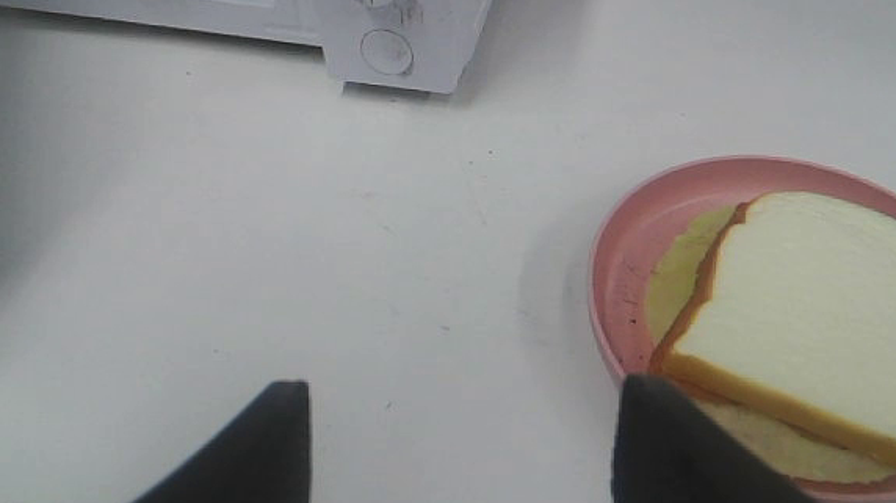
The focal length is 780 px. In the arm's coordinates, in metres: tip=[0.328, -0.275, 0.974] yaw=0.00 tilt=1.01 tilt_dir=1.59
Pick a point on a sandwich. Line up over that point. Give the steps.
Sandwich: at (815, 317)
Spot straight below the gripper: below the image
Gap right in the image ≈ 0.167 m
Gap up in the image ≈ 0.142 m
Image right, in the arm's axes = (cos(yaw), sin(yaw)) = (cos(0.00), sin(0.00)) = (1.000, 0.000)
Image up, in the arm's axes = (-sin(yaw), cos(yaw)) = (0.000, 1.000)
Move = gap right × image right + gap up × image up = 0.167 × (1.000, 0.000) + 0.142 × (0.000, 1.000) = (0.167, 0.142) m
Goal = tip + move = (0.328, -0.275) + (0.167, 0.142) = (0.495, -0.133) m
Distance to move = √(0.167² + 0.142²) = 0.219 m
Lined up before the move (within 0.02 m)? 0.219 ≥ 0.02, so no
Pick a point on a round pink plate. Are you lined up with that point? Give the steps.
Round pink plate: at (627, 238)
Spot straight below the gripper: below the image
Gap right in the image ≈ 0.097 m
Gap up in the image ≈ 0.220 m
Image right, in the arm's axes = (cos(yaw), sin(yaw)) = (cos(0.00), sin(0.00)) = (1.000, 0.000)
Image up, in the arm's axes = (-sin(yaw), cos(yaw)) = (0.000, 1.000)
Move = gap right × image right + gap up × image up = 0.097 × (1.000, 0.000) + 0.220 × (0.000, 1.000) = (0.097, 0.220) m
Goal = tip + move = (0.328, -0.275) + (0.097, 0.220) = (0.425, -0.055) m
Distance to move = √(0.097² + 0.220²) = 0.240 m
Lined up (within 0.02 m)? 0.240 ≥ 0.02, so no
